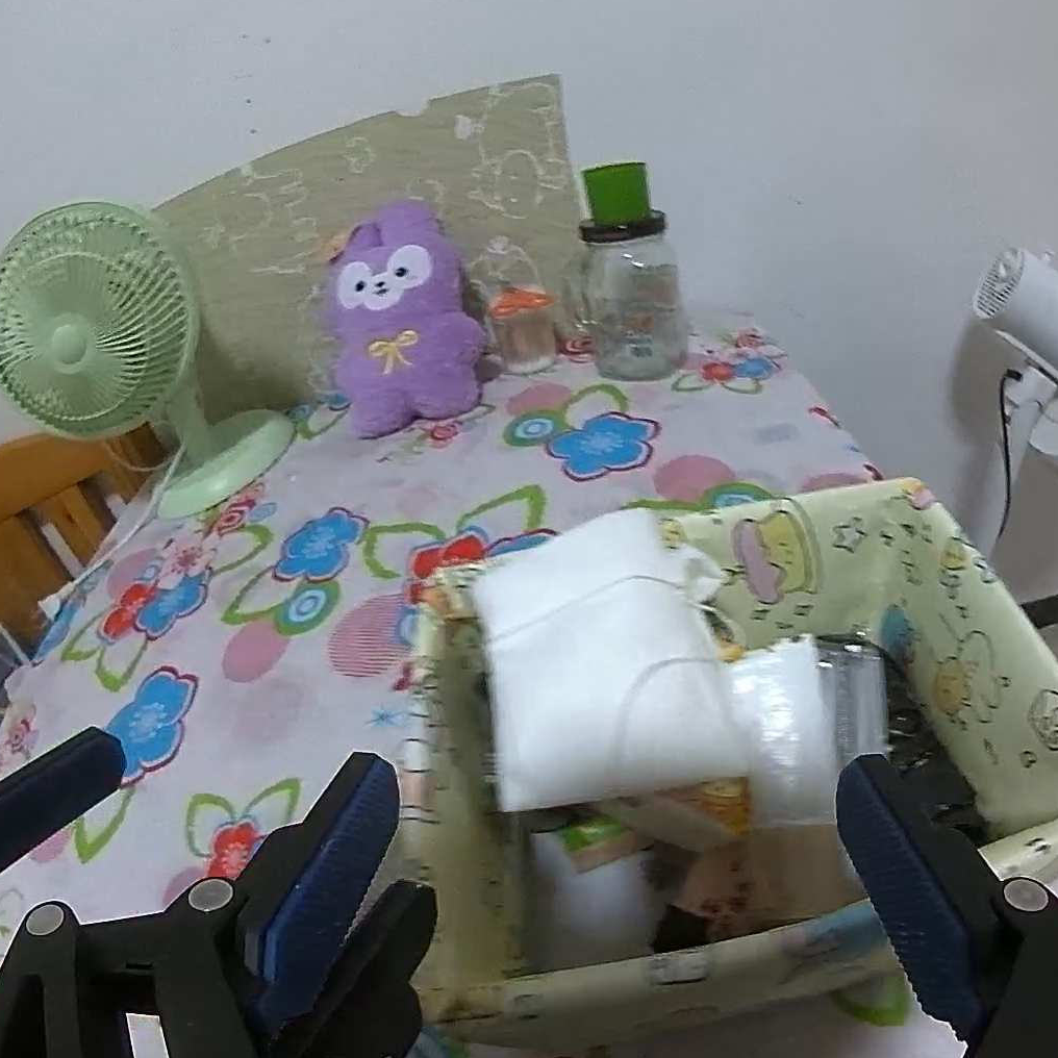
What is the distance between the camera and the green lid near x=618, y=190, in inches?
16.9 in
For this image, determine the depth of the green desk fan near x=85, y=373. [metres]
0.358 m
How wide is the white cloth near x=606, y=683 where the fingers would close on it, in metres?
0.066 m
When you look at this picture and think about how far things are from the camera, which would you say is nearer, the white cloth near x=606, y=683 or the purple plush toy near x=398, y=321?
the white cloth
